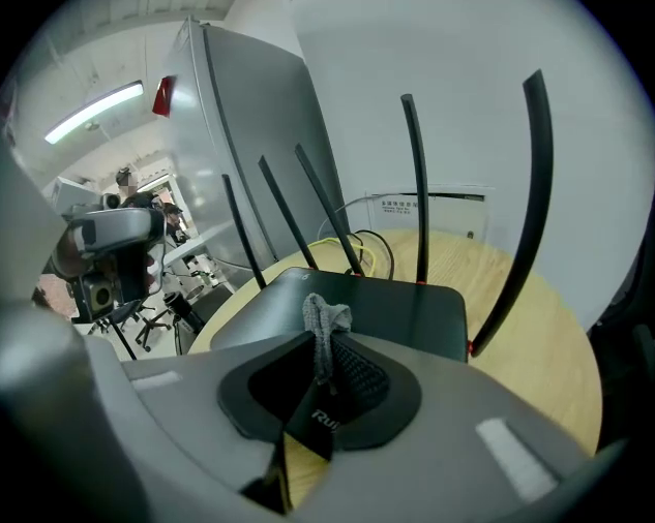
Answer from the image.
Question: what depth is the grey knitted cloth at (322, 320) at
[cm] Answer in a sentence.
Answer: The camera is 10.7 centimeters from the grey knitted cloth at (322, 320).

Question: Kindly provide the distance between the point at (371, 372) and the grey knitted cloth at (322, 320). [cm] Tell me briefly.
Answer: Roughly 5.1 centimeters in a straight line.

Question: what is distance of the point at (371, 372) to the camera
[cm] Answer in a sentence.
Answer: The camera is 6.4 centimeters from the point at (371, 372).

